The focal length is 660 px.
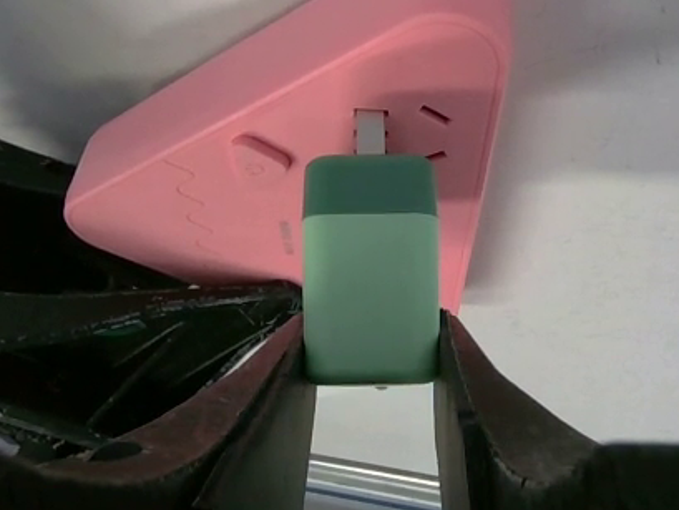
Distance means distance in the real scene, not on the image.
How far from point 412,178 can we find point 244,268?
0.089 metres

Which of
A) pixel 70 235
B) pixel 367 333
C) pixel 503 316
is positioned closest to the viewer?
pixel 367 333

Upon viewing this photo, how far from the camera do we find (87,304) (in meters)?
0.200

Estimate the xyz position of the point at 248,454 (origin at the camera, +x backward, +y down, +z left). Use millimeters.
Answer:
(-73, 22, 10)

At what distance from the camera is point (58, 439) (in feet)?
0.701

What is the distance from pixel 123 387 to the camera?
22.1 centimetres

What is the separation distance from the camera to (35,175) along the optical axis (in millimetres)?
223

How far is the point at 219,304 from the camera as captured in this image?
8.05 inches

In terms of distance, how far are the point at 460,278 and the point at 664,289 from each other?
0.251 feet

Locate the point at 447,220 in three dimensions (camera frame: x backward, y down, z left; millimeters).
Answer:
(-171, -9, -29)

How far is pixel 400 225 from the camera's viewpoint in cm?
12.5

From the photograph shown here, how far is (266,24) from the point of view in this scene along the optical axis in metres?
0.177

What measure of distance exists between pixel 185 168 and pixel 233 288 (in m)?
0.052

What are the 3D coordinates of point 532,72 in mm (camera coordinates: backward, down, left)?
(-162, -47, -49)

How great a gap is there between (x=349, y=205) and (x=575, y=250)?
114 mm

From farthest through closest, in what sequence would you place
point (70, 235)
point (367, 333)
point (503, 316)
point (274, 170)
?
point (503, 316) > point (70, 235) > point (274, 170) > point (367, 333)

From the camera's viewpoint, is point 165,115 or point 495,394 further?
point 165,115

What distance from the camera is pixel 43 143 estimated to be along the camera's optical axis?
256 millimetres

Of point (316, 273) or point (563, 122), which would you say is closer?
point (316, 273)

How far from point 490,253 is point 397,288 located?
11.0cm

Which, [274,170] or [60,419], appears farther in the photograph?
[60,419]

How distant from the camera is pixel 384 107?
143 mm

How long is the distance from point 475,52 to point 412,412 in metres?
0.076
